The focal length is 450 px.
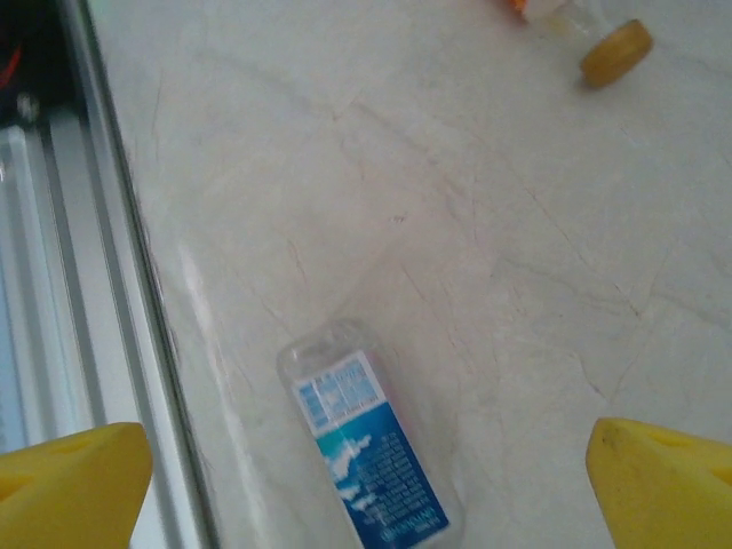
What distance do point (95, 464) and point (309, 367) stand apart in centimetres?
20.1

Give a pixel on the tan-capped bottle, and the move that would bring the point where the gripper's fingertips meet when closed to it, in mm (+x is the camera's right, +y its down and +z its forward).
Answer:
(618, 52), offset (157, -173, 182)

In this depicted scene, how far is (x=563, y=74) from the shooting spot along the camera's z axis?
0.317 meters

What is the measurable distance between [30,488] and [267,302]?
0.734 feet

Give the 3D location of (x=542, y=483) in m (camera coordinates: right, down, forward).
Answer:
(0.103, 0.118, 0.253)

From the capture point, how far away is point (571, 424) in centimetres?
26.0

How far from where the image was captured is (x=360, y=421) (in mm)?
215

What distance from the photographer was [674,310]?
0.273m

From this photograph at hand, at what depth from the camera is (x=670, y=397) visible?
0.261 meters

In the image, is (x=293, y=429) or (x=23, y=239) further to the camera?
(x=23, y=239)

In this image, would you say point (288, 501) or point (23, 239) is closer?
point (288, 501)

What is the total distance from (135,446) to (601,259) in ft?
0.919

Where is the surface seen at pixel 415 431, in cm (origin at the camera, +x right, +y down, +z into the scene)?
(3.2, 9.2, 26.4)

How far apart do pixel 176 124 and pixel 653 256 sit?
33.7 centimetres

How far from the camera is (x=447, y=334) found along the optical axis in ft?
0.908

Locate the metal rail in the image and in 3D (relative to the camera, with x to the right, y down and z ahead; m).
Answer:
(114, 229), at (-0.167, -0.032, 0.304)

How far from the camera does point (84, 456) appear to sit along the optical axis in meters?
0.075

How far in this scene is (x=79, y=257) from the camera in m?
0.301

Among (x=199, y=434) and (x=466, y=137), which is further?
(x=466, y=137)
